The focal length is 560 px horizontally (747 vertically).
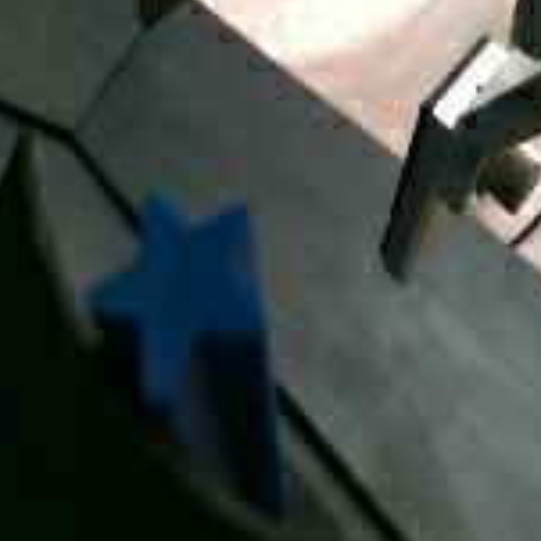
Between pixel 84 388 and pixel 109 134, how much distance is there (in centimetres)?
37.3

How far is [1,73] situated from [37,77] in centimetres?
3.4

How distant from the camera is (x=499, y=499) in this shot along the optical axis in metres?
0.331

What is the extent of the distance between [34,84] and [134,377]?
1.202ft

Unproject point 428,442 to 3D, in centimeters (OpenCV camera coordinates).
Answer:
(9.3, 7.6, 34.6)

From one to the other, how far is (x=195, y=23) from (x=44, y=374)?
48.5cm

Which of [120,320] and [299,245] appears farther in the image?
[299,245]

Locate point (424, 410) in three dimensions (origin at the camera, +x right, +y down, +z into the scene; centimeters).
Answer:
(9.4, 6.4, 35.6)

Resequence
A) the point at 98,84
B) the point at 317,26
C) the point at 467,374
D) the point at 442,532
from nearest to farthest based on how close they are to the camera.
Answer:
the point at 442,532 < the point at 467,374 < the point at 98,84 < the point at 317,26

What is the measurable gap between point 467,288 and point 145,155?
0.264 meters

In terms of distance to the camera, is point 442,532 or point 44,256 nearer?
point 44,256

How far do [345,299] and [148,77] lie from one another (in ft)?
0.853

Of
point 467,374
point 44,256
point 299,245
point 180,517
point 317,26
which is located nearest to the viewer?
point 180,517

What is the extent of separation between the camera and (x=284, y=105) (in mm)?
506

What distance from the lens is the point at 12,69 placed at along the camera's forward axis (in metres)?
0.421

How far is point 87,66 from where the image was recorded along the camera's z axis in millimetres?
492

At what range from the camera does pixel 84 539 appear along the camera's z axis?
0.129m

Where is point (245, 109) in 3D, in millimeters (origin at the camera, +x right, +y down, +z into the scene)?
(-23, -109, 500)

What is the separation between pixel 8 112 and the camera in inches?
16.68

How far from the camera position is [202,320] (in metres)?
0.125

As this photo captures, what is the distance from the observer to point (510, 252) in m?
0.429

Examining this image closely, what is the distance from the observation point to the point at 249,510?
0.115 metres

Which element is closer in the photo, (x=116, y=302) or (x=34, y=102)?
(x=116, y=302)
